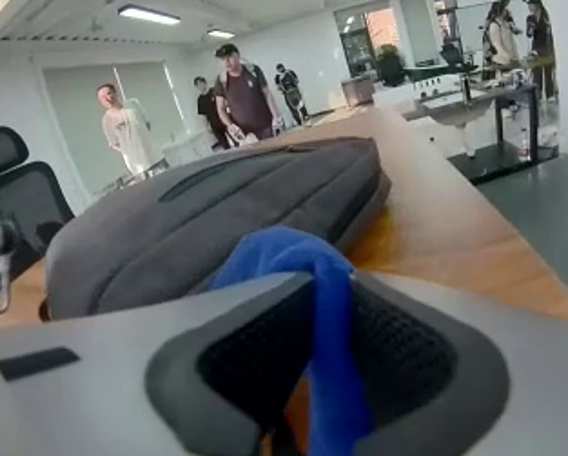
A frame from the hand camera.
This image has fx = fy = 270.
Please report the distance between the lens and the spot at pixel column 492, row 19. (Unit: feet) A rough figure will do. Answer: Approximately 7 feet
Does the spot at pixel column 461, row 189 or the spot at pixel column 332, row 371 sit farther from the camera? Answer: The spot at pixel column 461, row 189
Kindly provide the distance between the spot at pixel column 460, row 273 and the spot at pixel column 492, row 19. (Unit: feet) A rough figure will do. Answer: Approximately 13 feet
Estimate how far the spot at pixel column 93, row 71 lies from the spot at pixel column 332, row 371 in the physical scene. (Unit: feet) A rough figure will do. Answer: Approximately 19 feet
Out of the spot at pixel column 354, row 55 and the spot at pixel column 460, row 273, which one is the farther away? Answer: The spot at pixel column 354, row 55
Order the spot at pixel column 296, row 39 and the spot at pixel column 93, row 71 by distance to the camera: which is closest? Answer: The spot at pixel column 93, row 71
